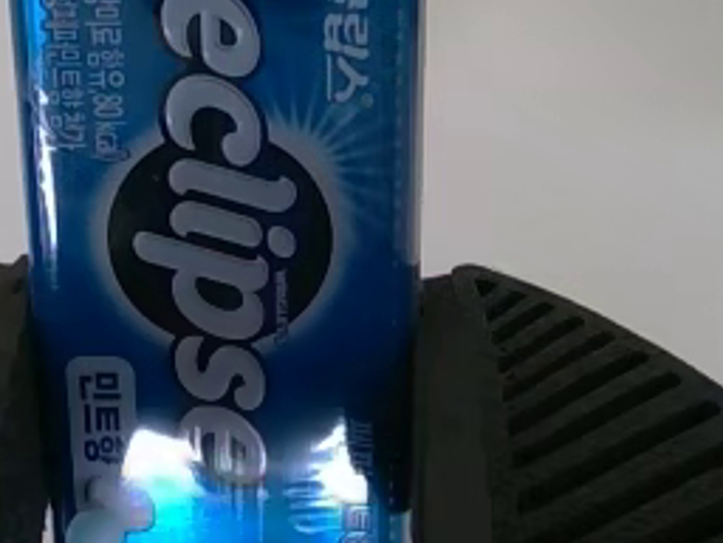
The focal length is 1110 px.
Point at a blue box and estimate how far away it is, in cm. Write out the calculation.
Position in the image: (213, 7)
Opposite edges: (29, 231), (416, 231)
Span in the image = 416 − 29 = 387 px
Real span ≈ 3.6 cm
Depth = focal length × real span ÷ span in the image = 1110 × 3.6 ÷ 387 = 10.3 cm
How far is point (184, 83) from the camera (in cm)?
9.9
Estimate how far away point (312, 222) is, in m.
0.103
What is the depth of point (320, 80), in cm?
9.9
